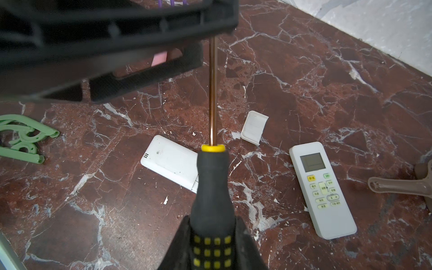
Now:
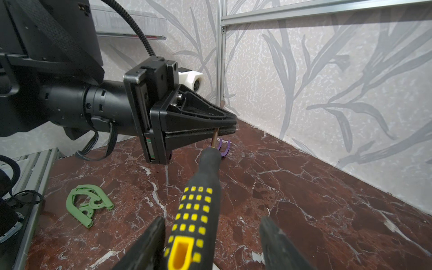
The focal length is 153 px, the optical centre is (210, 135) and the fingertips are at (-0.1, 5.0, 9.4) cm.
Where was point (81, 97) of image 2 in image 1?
out of view
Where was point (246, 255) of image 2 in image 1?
[226, 136]
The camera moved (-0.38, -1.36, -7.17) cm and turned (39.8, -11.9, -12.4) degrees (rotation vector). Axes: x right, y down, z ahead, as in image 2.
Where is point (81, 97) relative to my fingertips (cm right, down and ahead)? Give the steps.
Match in image 1: out of view, so can't triangulate
Depth by eye ≈ 15.3 cm
Right of the camera ≈ -13.0 cm
Down from the camera ≈ -3.6 cm
From the fingertips = (right, down, depth) - fingertips = (-13.0, -3.6, 15.3) - (-0.1, 5.0, 9.4) = (-12.9, -8.6, 5.9) cm
Would closing now pinch that exact spot? no
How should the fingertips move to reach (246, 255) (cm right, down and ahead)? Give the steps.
Match in image 1: (226, 136)
Lens distortion: small, but non-square pixels can throw off triangulation
Depth by eye ≈ 27.2 cm
Right of the camera ≈ 6.5 cm
Down from the camera ≈ 20.0 cm
From the fingertips = (right, down, depth) - fingertips = (6.5, 20.0, 27.2) - (-0.1, 5.0, 9.4) = (6.6, 15.0, 17.8) cm
Would closing now pinch that exact spot? no
